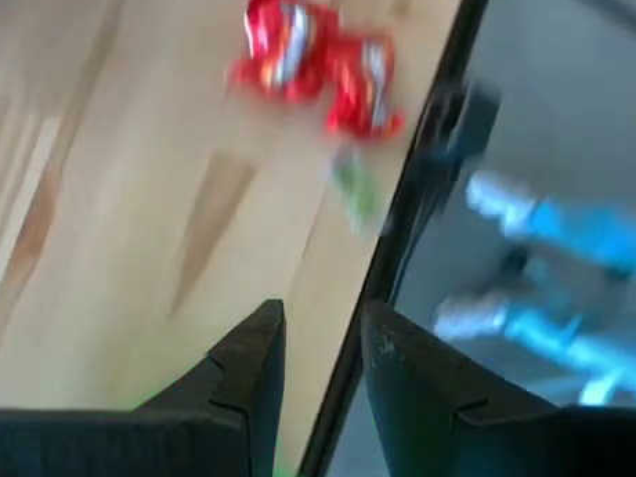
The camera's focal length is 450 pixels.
At what distance from the camera does the spot at pixel (29, 137) appear in centimetres? Answer in a sentence.
Answer: It's roughly 26.4 cm from the lens.
how far is it the spot at pixel (214, 91) to the spot at pixel (452, 123)
In centimetres, please. Tell me briefly.
Answer: Looks like 15.9 cm.
how much behind the spot at pixel (194, 105) is the spot at pixel (555, 100)
In centimetres, please. Tell me briefly.
Answer: Close to 107.6 cm.
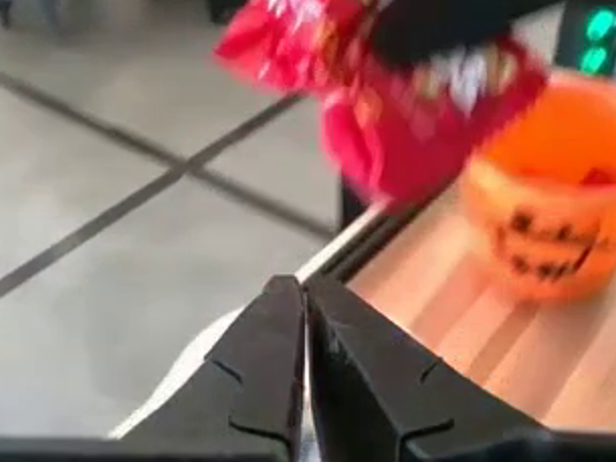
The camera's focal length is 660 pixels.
At what distance from the camera does the spot at pixel (237, 29) appear in centimetres? Answer in a sentence.
Answer: It's roughly 17.3 cm from the lens.
how far is it the spot at pixel (600, 333) to the spot at pixel (548, 116)
In centimetres, please. Tell me briefly.
Answer: Looks like 18.6 cm.
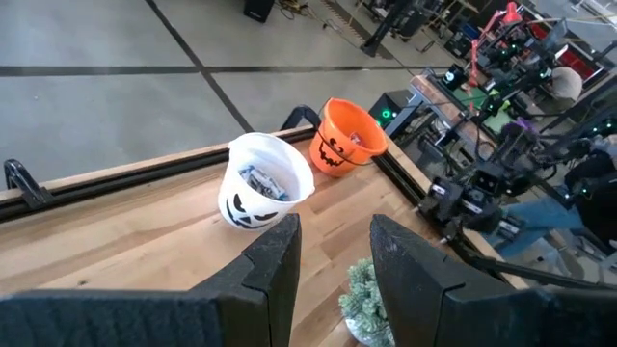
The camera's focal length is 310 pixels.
At what distance from the camera does the spot at pixel (96, 143) appear in centimetres? Answer in a sentence.
Answer: It's roughly 145.9 cm from the lens.
how far is it the spot at pixel (97, 25) to the spot at pixel (392, 73)
In centimetres, please. Tell me briefly.
Answer: Looks like 366.8 cm.
